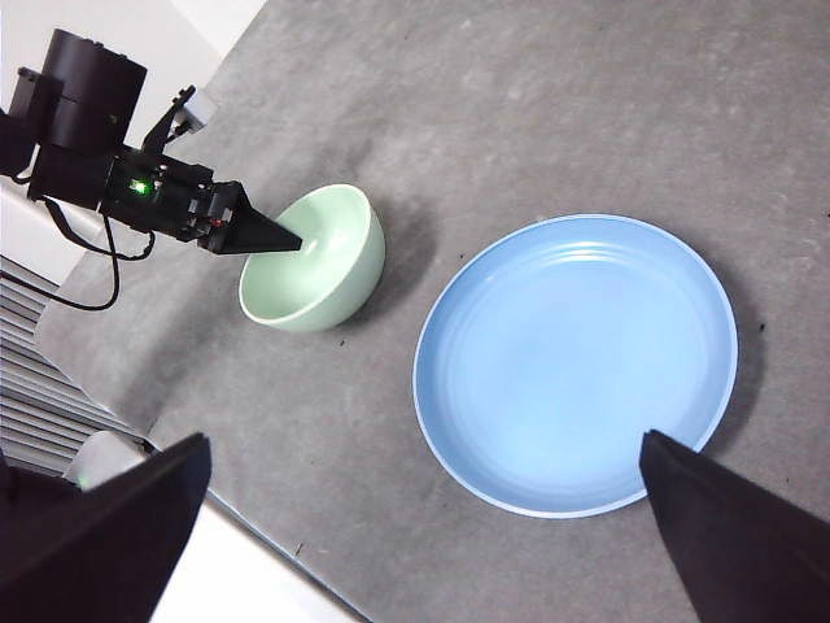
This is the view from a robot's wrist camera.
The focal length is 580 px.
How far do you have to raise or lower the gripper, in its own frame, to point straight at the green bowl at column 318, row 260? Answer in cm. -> Move 7.6 cm down.
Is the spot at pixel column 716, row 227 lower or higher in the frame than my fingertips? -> The spot at pixel column 716, row 227 is higher in the frame.
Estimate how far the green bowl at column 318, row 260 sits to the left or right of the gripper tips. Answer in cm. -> 9.6 cm left, roughly.
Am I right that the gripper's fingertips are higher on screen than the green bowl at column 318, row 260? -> Nope.
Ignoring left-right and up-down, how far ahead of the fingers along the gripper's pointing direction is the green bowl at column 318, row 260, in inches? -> 15.8 in forward.
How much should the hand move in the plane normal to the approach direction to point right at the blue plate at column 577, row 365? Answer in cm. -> Go 9.6 cm right and 9.4 cm down.
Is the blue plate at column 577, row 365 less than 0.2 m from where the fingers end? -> Nope
